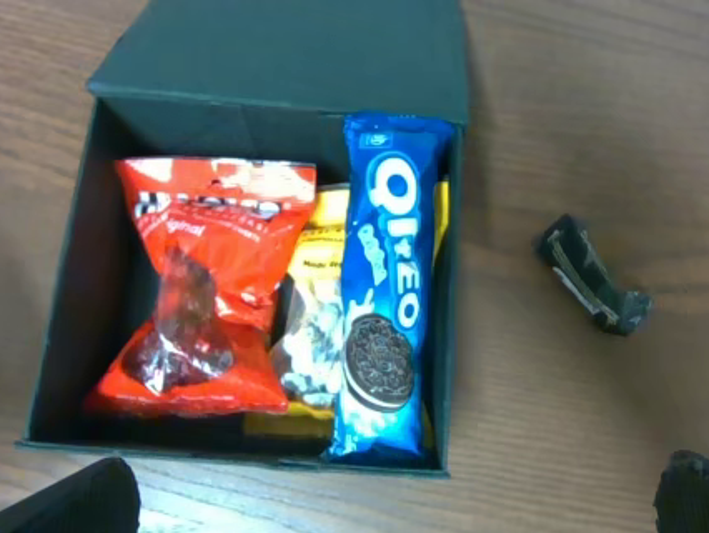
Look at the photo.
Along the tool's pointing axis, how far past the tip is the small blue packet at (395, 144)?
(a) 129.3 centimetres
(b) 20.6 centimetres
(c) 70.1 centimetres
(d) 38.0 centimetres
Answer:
(b) 20.6 centimetres
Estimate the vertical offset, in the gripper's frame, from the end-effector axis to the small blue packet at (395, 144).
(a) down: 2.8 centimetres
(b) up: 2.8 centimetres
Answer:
(b) up: 2.8 centimetres
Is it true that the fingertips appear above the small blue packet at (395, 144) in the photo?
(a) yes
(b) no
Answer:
(b) no
